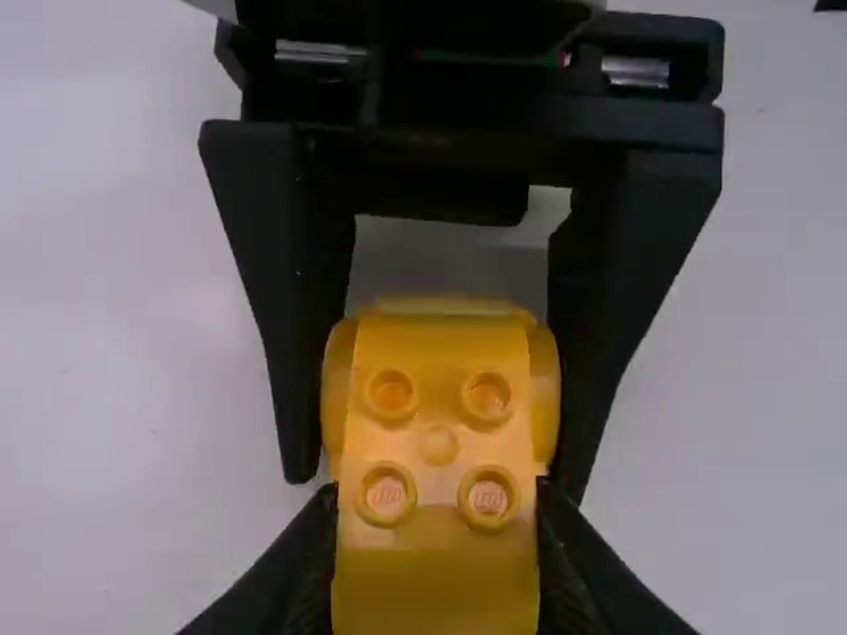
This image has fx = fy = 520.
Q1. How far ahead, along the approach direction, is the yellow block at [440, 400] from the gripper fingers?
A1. 0.6 cm

